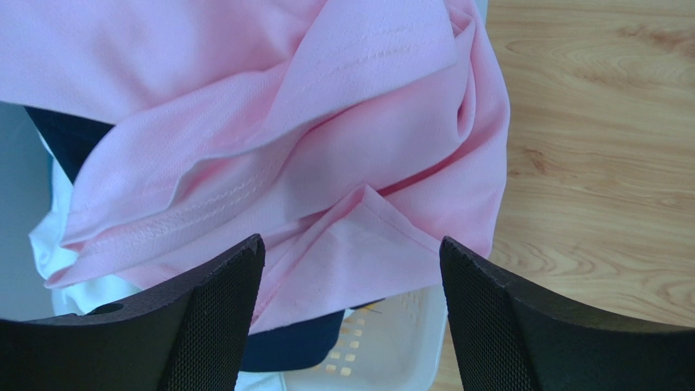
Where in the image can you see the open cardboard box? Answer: I don't see any open cardboard box in this image.
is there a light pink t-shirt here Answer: Yes.
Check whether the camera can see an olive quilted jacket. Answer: No.
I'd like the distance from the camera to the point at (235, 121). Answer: 14.8 centimeters.
